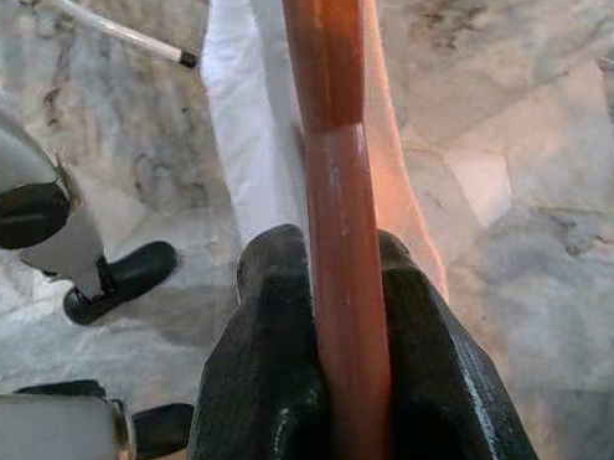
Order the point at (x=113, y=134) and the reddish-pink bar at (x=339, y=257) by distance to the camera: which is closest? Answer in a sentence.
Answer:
The reddish-pink bar at (x=339, y=257) is closer.
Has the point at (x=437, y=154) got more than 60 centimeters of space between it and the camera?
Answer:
Yes.
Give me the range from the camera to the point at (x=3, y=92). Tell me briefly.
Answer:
Depth: 95.8 centimeters.
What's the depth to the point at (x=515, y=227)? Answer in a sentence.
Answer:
I'd say 87.8 centimeters.
